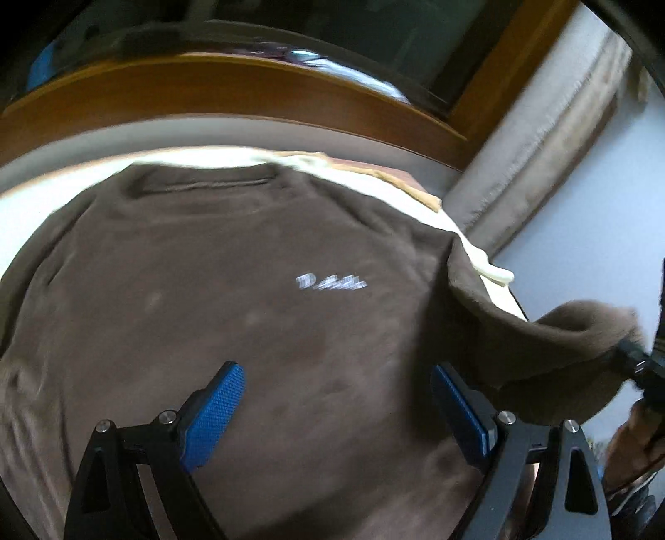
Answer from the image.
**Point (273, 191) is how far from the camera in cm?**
29.6 centimetres

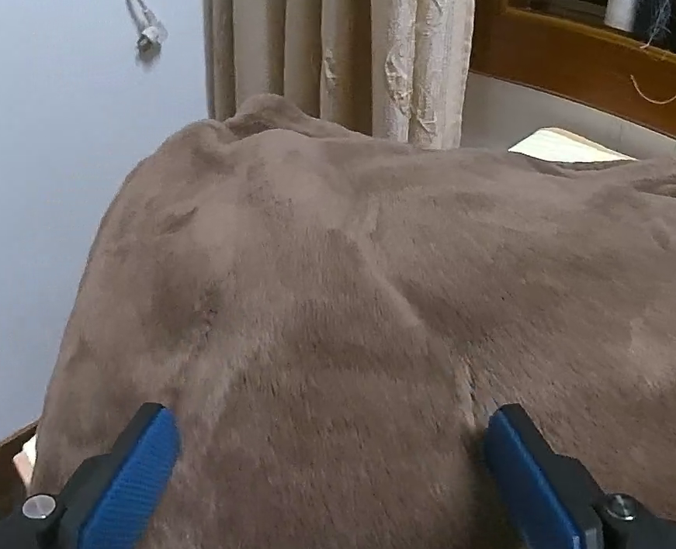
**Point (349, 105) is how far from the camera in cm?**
66.7 centimetres

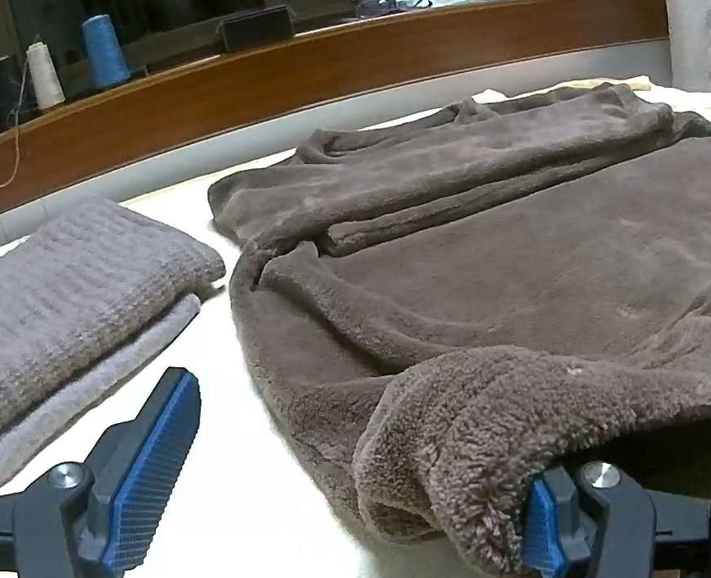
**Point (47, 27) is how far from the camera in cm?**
62.2 centimetres

